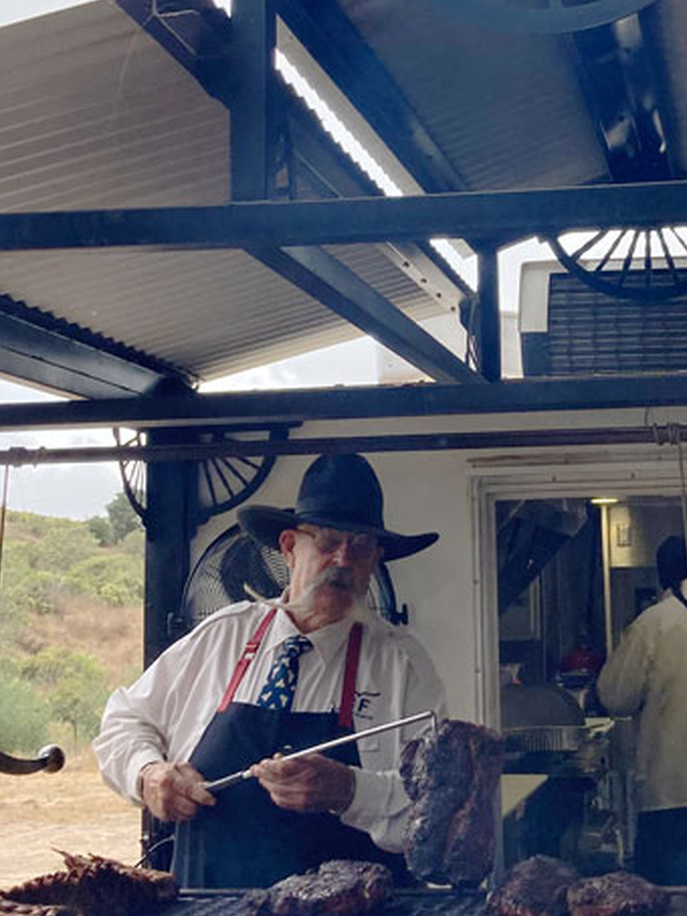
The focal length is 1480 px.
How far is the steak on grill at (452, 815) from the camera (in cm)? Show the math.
Edges: (455, 719), (444, 886)
True size ≈ 40.2 cm
Size in pixels = √((455 - 444)² + (886 - 719)²) = 167 px
Distance = focal length · true size / size in pixels = 1480 · 40.2 / 167 = 356.3 cm
